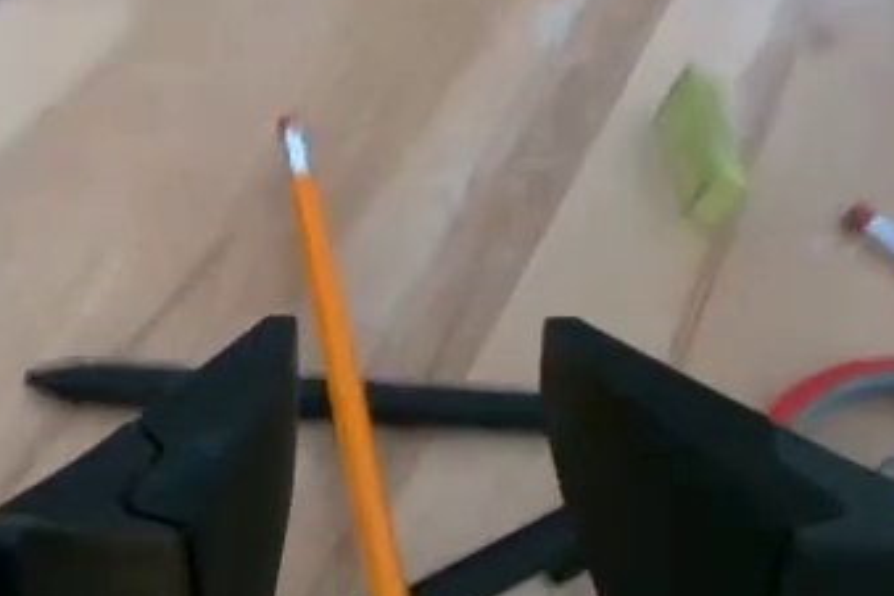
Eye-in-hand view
Which direction, left or right, would the small green scrap at pixel (700, 146) need to go to end up on the other side of the black pen at pixel (410, 404) as seen by the camera?
left
If a plan requires the small green scrap at pixel (700, 146) to be right of the gripper in the camera view, is that requirement met?
yes
